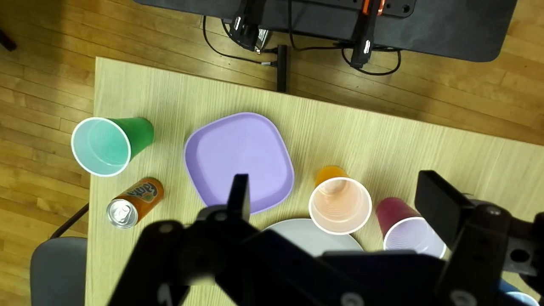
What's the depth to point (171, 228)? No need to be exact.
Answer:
11 centimeters
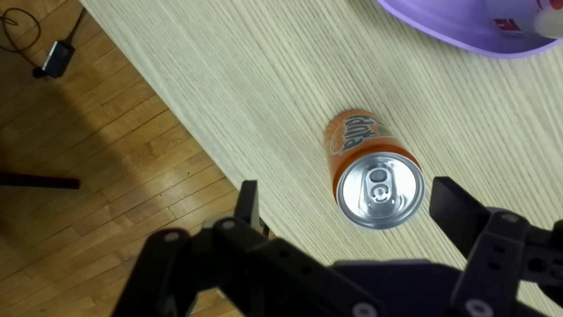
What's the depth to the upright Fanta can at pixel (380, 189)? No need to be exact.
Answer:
20 centimeters
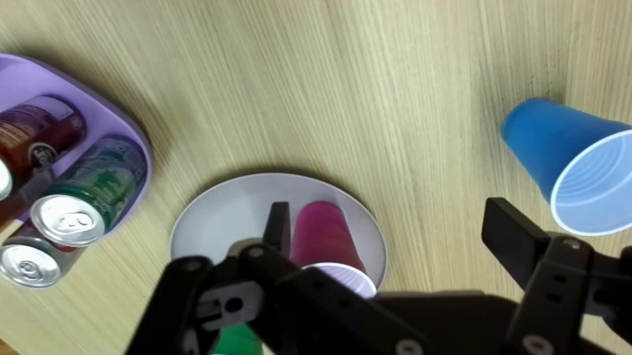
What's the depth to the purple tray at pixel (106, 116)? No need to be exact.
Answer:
36 centimeters
